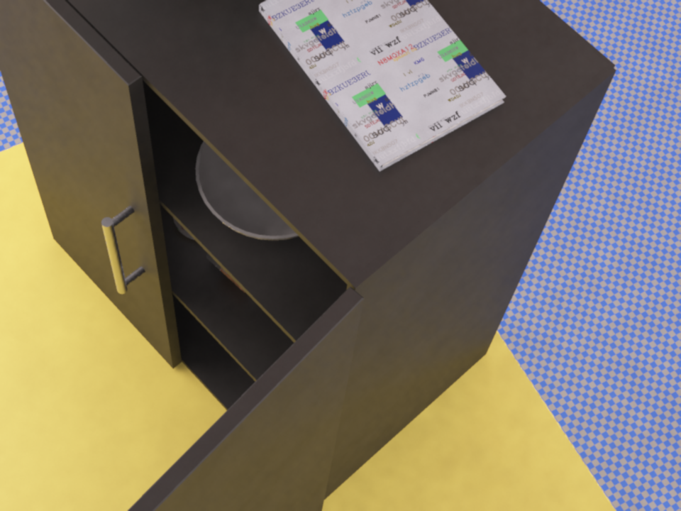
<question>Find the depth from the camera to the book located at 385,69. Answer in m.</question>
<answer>1.03 metres</answer>
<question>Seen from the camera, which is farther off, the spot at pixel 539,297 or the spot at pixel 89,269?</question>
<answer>the spot at pixel 539,297</answer>
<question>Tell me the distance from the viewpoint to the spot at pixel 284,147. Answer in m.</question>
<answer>1.01 metres</answer>
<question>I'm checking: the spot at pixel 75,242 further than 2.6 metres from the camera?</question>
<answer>nope</answer>
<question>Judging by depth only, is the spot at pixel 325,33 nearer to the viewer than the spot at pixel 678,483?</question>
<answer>yep</answer>
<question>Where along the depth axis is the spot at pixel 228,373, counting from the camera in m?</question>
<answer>1.60 metres</answer>
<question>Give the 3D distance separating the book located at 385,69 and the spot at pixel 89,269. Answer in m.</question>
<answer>0.71 metres</answer>
